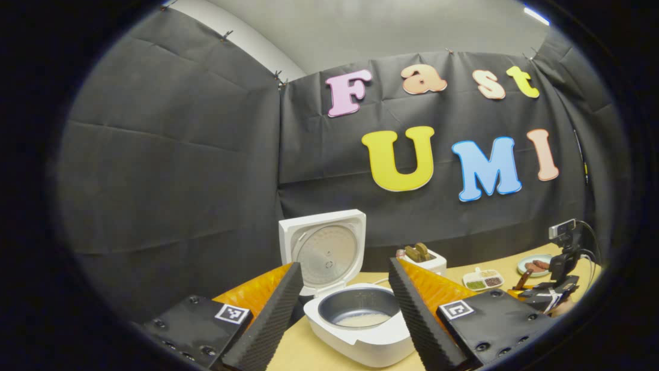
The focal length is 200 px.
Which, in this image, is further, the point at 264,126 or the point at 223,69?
the point at 264,126

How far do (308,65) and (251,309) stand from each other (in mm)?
3476

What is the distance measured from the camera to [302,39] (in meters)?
1.97

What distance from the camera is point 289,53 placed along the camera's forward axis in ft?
7.52

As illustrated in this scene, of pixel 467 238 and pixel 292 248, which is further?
pixel 467 238

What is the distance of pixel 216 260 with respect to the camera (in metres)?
0.64

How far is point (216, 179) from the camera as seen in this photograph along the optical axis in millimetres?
730

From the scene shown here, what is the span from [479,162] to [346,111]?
786 millimetres

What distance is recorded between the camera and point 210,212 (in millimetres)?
671

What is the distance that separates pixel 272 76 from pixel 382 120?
0.96m

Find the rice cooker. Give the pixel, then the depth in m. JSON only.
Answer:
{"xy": [358, 320], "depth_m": 0.449}

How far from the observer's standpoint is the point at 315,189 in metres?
1.04

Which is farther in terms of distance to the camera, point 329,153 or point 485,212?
point 329,153

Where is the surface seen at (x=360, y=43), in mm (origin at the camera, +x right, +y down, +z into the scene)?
(380, -2223, 1934)

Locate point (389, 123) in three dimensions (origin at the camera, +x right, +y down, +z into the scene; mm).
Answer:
(309, -361, 909)

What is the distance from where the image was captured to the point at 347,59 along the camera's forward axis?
7.696ft

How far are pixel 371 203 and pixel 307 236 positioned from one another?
0.53m

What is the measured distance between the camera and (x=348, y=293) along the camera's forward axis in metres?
0.51
